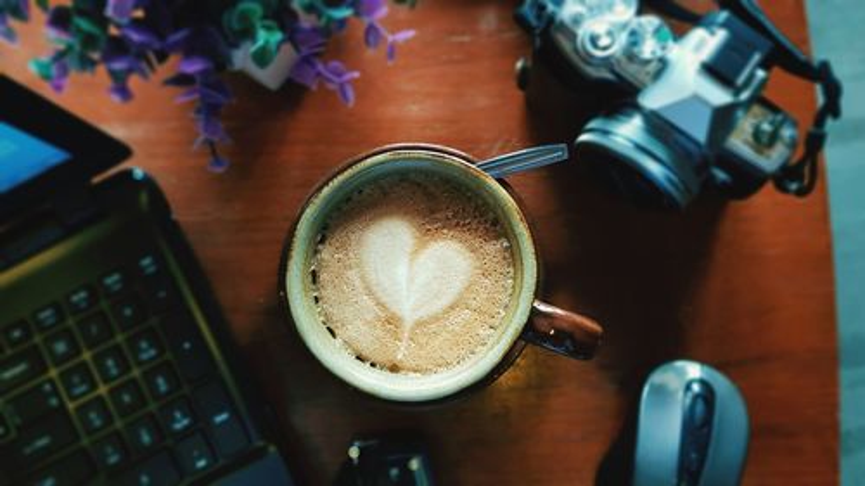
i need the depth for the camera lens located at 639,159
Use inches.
25.5

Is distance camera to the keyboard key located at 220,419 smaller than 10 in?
No

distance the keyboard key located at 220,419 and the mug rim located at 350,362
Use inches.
3.1

